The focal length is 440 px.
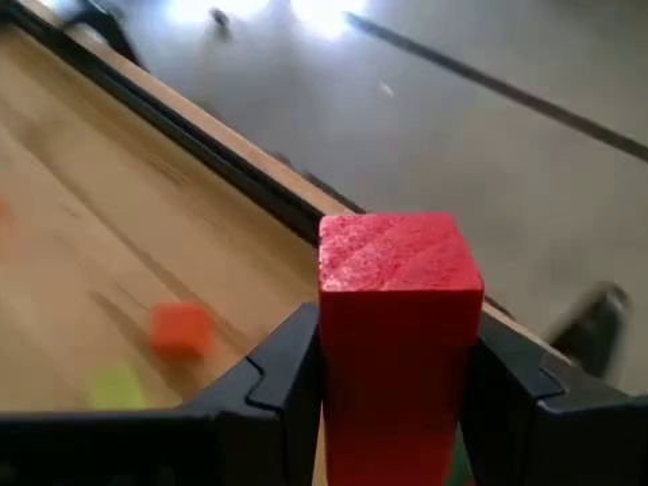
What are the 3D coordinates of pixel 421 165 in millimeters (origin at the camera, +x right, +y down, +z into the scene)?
(300, -237, 1331)

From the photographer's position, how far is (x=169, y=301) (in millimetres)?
333

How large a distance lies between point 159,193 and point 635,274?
1200 millimetres

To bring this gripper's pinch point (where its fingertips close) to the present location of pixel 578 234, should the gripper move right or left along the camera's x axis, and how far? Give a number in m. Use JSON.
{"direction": "right", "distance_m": 0.691}

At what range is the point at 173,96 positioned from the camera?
1.488 feet

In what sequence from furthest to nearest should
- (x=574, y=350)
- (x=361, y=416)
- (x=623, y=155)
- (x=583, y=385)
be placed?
(x=623, y=155)
(x=574, y=350)
(x=361, y=416)
(x=583, y=385)

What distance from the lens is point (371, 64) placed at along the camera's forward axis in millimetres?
1594

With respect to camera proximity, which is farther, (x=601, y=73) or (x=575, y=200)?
(x=601, y=73)

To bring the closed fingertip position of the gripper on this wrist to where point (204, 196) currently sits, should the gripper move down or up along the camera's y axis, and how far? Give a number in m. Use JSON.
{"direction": "up", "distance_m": 0.059}

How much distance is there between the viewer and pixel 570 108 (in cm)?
146.8

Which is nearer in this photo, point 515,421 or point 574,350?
point 515,421

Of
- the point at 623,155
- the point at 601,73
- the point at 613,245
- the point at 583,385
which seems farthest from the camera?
the point at 601,73

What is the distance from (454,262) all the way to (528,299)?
1135 millimetres

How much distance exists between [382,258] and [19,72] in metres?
0.576

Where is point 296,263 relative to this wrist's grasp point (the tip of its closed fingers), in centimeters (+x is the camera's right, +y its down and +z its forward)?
(-3.6, -0.3, 23.5)

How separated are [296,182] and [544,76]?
61.64 inches

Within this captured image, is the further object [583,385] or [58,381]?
[58,381]

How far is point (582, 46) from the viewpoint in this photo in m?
1.667

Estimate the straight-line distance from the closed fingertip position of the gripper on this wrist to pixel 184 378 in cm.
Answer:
23.3

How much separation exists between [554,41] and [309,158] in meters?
1.145

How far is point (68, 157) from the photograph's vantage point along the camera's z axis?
1.384 feet

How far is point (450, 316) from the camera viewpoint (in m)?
0.078

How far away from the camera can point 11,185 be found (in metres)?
0.407

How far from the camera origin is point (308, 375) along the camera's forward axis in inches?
3.17

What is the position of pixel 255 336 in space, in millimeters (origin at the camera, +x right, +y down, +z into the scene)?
(-48, 67, 314)

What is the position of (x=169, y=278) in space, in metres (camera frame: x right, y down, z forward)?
(-0.119, 0.028, 0.344)

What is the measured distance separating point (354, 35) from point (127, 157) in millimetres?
1493
